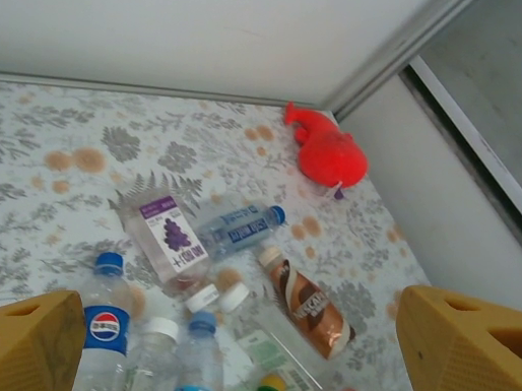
camera-to-blue label located at (x=107, y=322) distance (cm): 38
fingertips to the green bottle located at (x=275, y=383) (cm): 44
the blue-capped bottle located at (x=199, y=385) lateral side vs the fingertips: left
L/R of the blue label located at (x=107, y=322) w.r.t. gripper: left
sensor-to-blue-capped bottle located at (x=199, y=385) distance (cm): 38
Fingers up or down in cam image for the blue label located at (x=107, y=322): down
wrist frame vert delta from the gripper axis to the blue-capped bottle located at (x=199, y=385) (cm; count down as positive): 29
